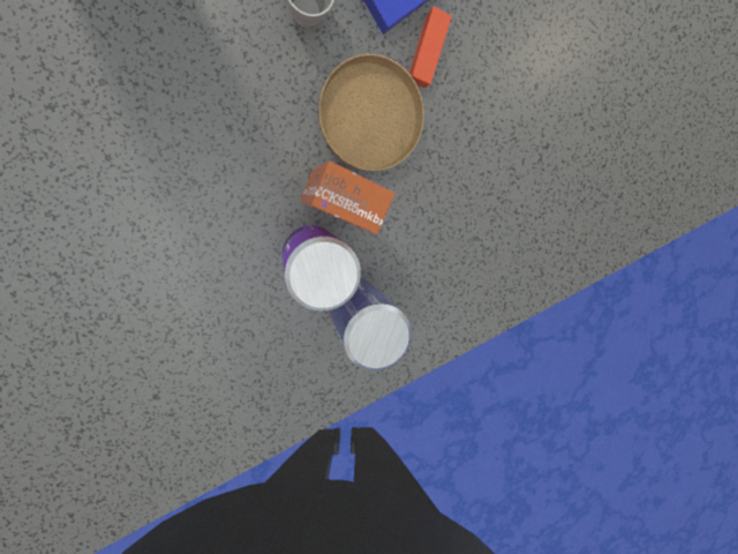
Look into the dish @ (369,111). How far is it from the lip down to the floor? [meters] 0.017 metres
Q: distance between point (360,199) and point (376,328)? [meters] 0.119 metres
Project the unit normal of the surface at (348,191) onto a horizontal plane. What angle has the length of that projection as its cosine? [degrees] 90°
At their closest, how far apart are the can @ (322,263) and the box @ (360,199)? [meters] 0.017 metres
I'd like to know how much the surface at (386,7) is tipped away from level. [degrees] 1°
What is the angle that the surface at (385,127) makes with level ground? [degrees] 0°
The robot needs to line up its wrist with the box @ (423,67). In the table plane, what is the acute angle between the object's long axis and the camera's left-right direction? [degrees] 72°
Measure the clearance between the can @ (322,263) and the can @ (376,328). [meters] 0.015 metres
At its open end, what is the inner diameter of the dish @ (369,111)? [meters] 0.114 metres
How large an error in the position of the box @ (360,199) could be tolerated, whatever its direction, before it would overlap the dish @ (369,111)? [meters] 0.021 metres
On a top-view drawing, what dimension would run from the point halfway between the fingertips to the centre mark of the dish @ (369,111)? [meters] 0.200 metres
